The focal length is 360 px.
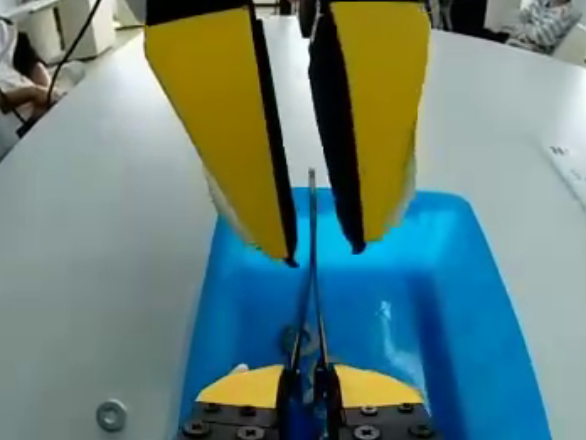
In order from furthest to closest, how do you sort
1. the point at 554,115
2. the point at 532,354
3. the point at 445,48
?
the point at 445,48
the point at 554,115
the point at 532,354

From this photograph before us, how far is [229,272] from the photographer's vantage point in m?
0.161

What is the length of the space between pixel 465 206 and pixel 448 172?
0.389ft

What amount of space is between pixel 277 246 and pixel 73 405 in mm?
153

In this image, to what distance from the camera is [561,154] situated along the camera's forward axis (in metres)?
0.303

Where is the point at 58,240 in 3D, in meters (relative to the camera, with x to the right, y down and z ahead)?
(-0.164, 0.015, 0.209)

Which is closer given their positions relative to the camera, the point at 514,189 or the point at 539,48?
the point at 514,189

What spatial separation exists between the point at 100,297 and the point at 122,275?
0.019m

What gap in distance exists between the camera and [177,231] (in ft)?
0.716

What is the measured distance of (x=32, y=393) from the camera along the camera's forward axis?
0.434 ft

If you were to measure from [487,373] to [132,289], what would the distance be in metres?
0.184

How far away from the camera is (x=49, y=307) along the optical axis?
0.561 ft

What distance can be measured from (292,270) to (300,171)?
0.313ft

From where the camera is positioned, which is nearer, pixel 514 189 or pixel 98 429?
pixel 98 429

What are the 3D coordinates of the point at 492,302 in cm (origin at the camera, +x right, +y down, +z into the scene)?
(8.3, 3.5, 13.0)

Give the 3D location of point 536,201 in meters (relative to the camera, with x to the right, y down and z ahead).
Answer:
(0.202, -0.014, 0.247)

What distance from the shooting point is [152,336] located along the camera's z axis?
0.166m

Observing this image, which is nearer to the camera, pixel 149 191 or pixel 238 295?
pixel 238 295

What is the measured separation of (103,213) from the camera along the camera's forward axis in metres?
0.229

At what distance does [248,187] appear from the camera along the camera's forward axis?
0.198 feet

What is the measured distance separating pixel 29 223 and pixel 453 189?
1.081 feet

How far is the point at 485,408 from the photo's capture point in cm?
11.7

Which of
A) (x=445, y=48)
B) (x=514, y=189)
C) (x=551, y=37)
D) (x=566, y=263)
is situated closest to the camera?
(x=566, y=263)
